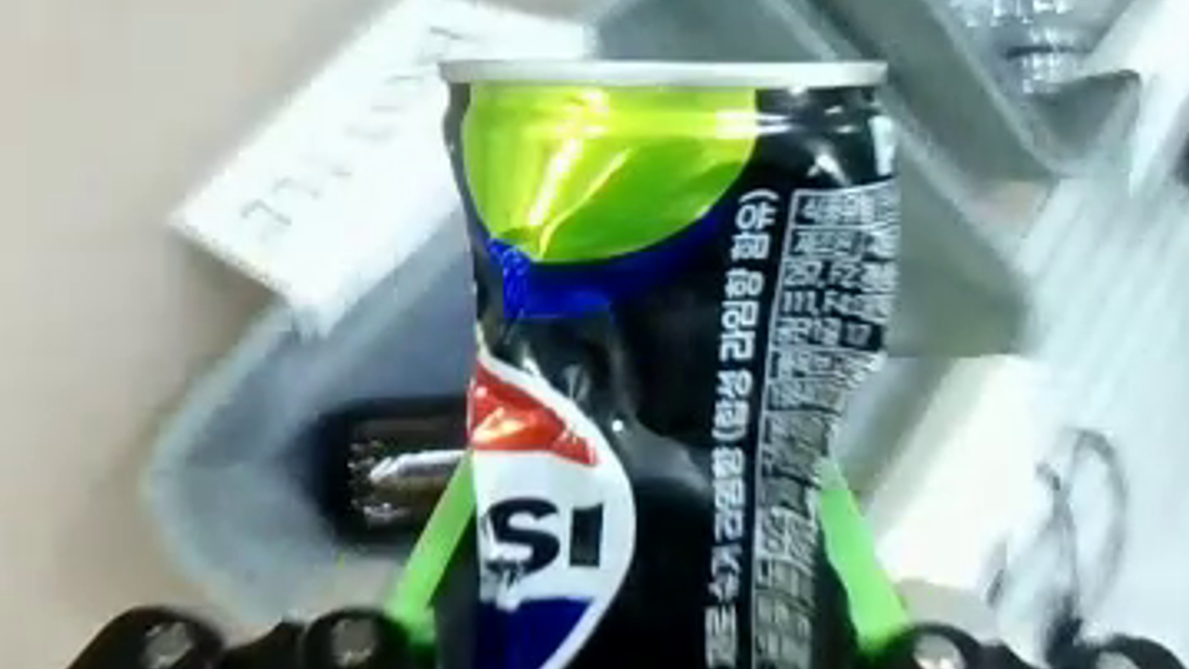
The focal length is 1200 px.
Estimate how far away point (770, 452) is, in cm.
12.1
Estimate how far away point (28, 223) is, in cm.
40.3
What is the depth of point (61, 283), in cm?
40.0
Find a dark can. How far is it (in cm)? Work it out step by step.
Position in the image: (683, 230)
Edges: (473, 481), (831, 486)
Span in pixels = √((831 − 473)² + (486 − 481)²) = 358 px
Physical span ≈ 3.8 cm
Distance from the camera = focal length × physical span ÷ span in pixels = 1200 × 3.8 ÷ 358 = 12.7 cm
